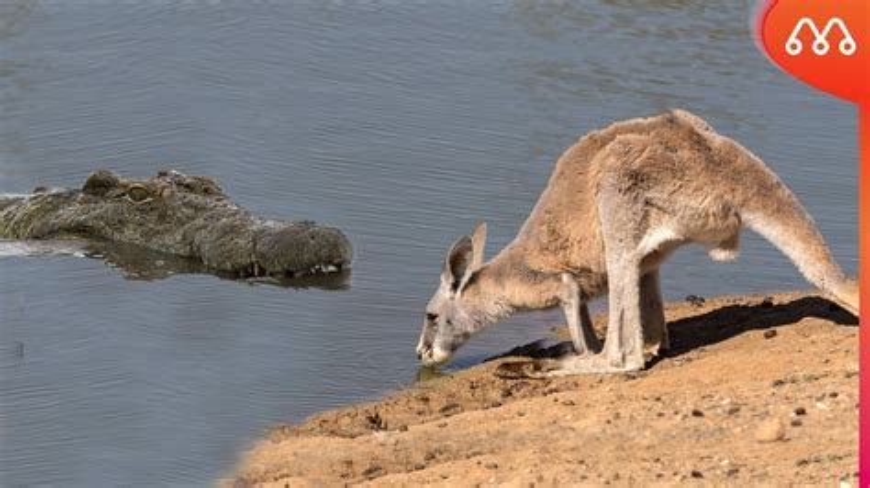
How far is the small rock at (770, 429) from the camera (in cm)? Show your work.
Edge pixels: (755, 431), (785, 431)
Physical span ≈ 10.4 cm
Apparent span = 785 − 755 = 30 px
Focal length ≈ 4230 px
Distance = focal length × physical span / apparent span = 4230 × 10.4 / 30 = 1466.4 cm
